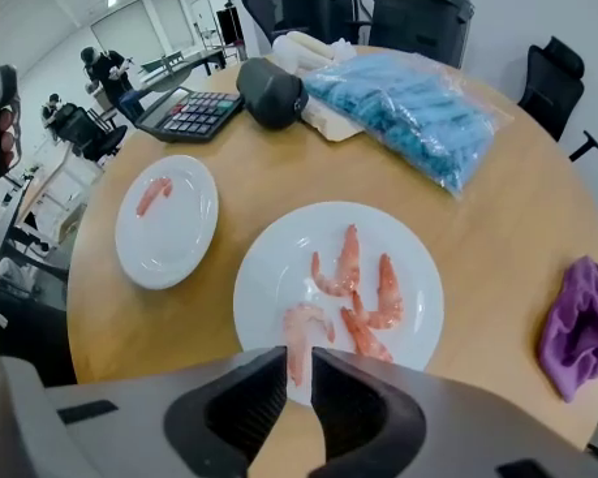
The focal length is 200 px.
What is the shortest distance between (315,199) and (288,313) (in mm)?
105

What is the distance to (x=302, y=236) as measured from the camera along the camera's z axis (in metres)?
0.156

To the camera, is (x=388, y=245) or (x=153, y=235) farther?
(x=153, y=235)

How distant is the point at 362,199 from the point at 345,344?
0.126 m

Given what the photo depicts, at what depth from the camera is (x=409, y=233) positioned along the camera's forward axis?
0.148m

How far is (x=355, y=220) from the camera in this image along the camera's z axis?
158mm

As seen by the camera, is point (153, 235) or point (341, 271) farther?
point (153, 235)

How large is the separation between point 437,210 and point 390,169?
0.208ft

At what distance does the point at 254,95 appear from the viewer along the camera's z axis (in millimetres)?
198

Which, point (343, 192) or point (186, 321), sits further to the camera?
point (343, 192)

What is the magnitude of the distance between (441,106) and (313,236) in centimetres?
22.8

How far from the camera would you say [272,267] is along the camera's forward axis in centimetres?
14.7

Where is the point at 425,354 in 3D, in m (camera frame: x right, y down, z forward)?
(0.089, 0.081, 0.110)

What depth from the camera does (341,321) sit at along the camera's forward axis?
0.425 feet

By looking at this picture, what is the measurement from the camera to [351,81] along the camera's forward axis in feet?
0.700

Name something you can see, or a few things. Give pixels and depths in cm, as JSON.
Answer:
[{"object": "pale shrimp", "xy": [301, 336], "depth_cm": 13.3}, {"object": "single shrimp", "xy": [154, 192], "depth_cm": 20.1}]

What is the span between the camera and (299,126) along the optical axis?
23.7cm

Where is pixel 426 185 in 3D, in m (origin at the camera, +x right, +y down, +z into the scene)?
(0.131, -0.057, 0.179)
